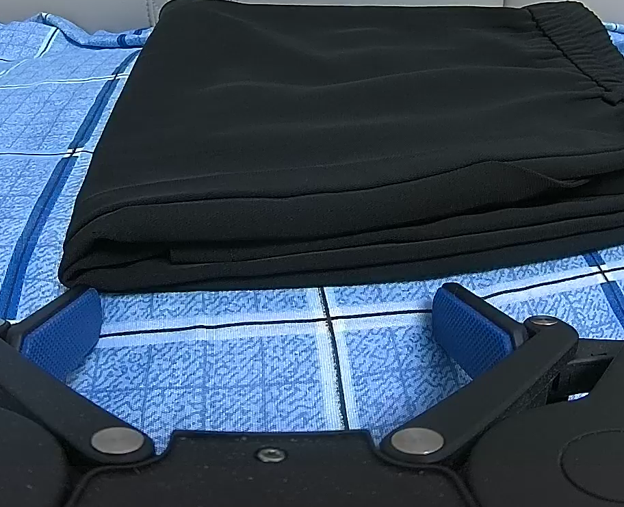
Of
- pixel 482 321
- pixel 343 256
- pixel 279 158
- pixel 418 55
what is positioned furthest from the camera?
pixel 418 55

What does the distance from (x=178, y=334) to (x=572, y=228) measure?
14.2cm

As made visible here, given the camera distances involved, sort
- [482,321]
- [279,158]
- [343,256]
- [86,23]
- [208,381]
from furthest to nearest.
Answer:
1. [86,23]
2. [279,158]
3. [343,256]
4. [208,381]
5. [482,321]

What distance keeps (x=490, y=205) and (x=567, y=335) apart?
8.8cm

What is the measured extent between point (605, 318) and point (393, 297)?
0.255ft

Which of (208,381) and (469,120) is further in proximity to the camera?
(469,120)

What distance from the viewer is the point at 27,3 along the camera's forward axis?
40.9cm

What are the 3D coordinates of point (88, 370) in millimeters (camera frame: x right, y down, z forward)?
(-63, 36, 135)

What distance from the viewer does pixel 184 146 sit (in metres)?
0.20

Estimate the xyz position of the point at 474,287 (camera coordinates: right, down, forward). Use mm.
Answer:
(54, 12, 166)

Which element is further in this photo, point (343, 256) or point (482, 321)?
point (343, 256)

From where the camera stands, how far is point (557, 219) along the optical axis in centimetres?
17.3

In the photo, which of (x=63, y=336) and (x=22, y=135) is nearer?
(x=63, y=336)

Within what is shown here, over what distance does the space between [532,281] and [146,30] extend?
1.336 feet

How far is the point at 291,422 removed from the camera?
0.421 feet

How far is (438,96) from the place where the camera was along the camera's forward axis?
23.0 centimetres

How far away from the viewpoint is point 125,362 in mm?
138

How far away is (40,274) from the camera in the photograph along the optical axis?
160 mm

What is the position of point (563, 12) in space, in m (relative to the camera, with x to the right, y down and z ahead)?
(0.182, -0.160, 0.299)

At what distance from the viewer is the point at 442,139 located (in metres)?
0.20

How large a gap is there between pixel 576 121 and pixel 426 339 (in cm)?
14.2

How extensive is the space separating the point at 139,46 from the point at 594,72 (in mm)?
363

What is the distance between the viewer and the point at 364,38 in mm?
294
